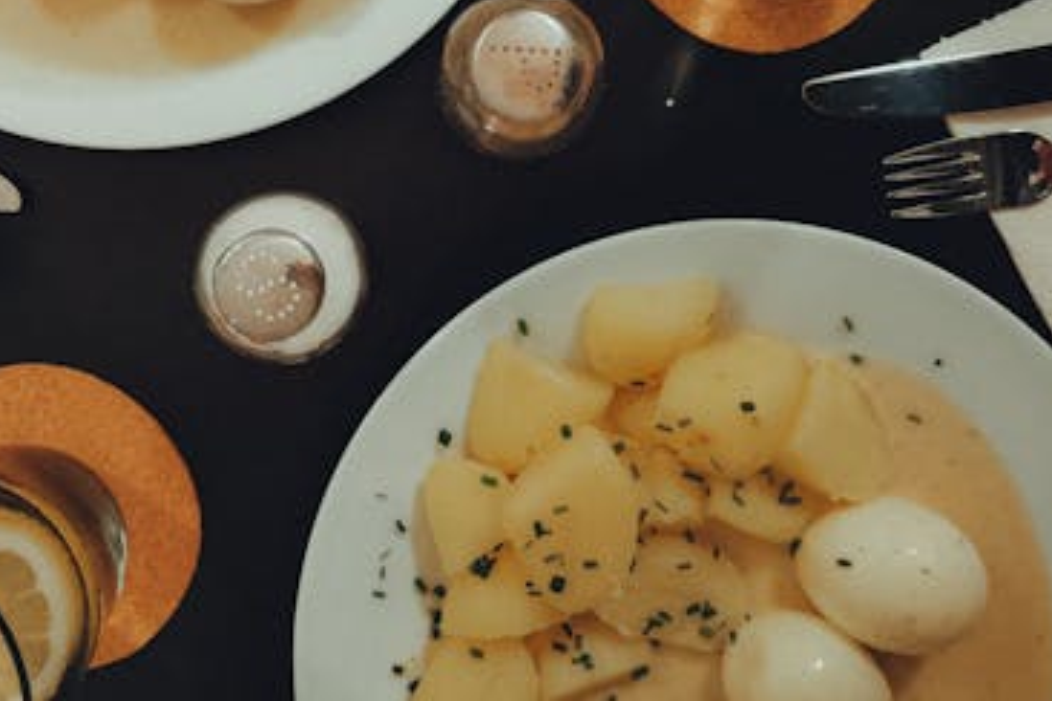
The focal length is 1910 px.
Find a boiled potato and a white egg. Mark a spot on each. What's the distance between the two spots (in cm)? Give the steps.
Boiled potato: pixel (576, 521), depth ≈ 52.8 cm
White egg: pixel (892, 576), depth ≈ 53.2 cm
Gap across the image ≈ 9.0 cm
Depth gap = 53.2 − 52.8 = 0.4 cm
Distance = √(gap across the image² + depth gap²) = √(9.0² + 0.4²) = 9.0 cm
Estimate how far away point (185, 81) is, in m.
0.570
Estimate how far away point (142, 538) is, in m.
0.575
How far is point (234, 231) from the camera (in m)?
0.578
